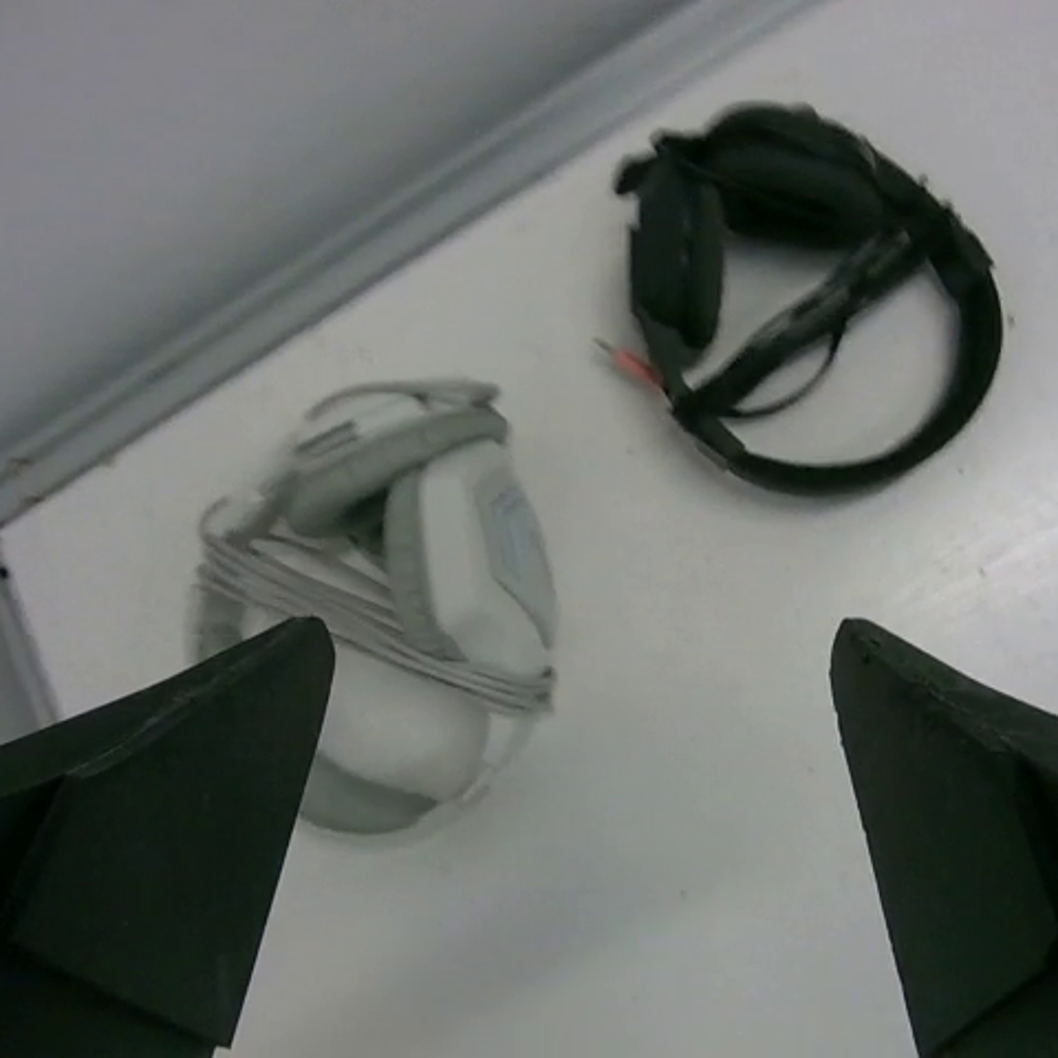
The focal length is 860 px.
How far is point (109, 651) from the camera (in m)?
0.503
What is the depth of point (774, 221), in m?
0.410
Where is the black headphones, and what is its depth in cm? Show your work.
Location: (776, 175)
Edges: (759, 104), (868, 485)
Span in pixels = √((868 - 759)² + (485 - 104)²) = 396 px
Actual span ≈ 17.8 cm
Depth = focal length · actual span / span in pixels = 860 · 17.8 / 396 = 38.7 cm
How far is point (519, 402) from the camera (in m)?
0.471
